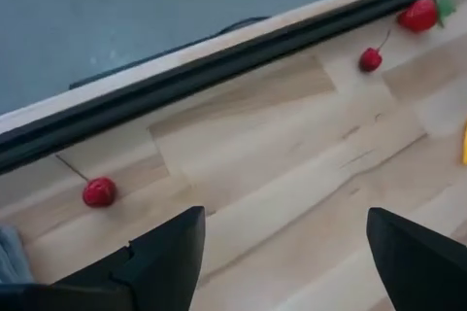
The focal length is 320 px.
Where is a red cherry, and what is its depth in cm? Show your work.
Pixel: (99, 190)
Edges: (99, 178), (99, 206)
Size in the image = 206 - 178 = 28 px
True size: about 2.0 cm
Depth = focal length * true size / size in the image = 320 * 2.0 / 28 = 22.9 cm
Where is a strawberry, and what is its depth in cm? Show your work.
Pixel: (418, 17)
Edges: (411, 6), (429, 27)
Size in the image = sqrt((429 - 411)^2 + (27 - 6)^2) = 28 px
True size: about 2.9 cm
Depth = focal length * true size / size in the image = 320 * 2.9 / 28 = 33.1 cm
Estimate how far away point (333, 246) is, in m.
0.267
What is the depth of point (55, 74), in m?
1.075
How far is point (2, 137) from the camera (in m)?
0.211
